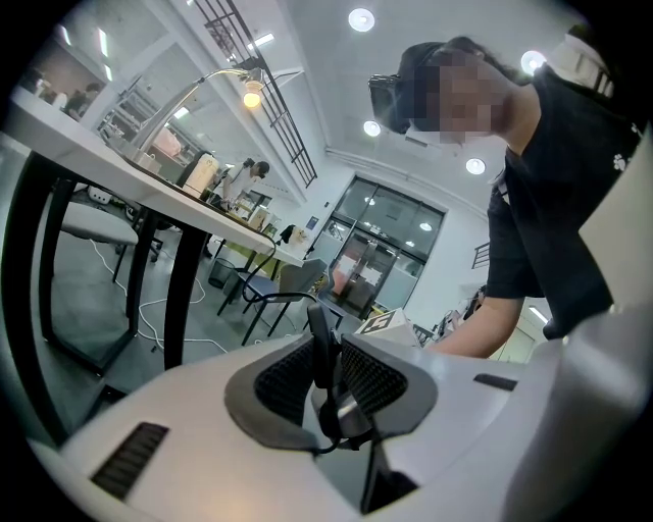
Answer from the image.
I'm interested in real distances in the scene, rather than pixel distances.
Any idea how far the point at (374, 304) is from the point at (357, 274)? approx. 1.02 m
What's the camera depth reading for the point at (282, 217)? approx. 5.07 m
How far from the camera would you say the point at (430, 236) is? approx. 4.33 m
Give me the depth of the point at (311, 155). approx. 4.40 m
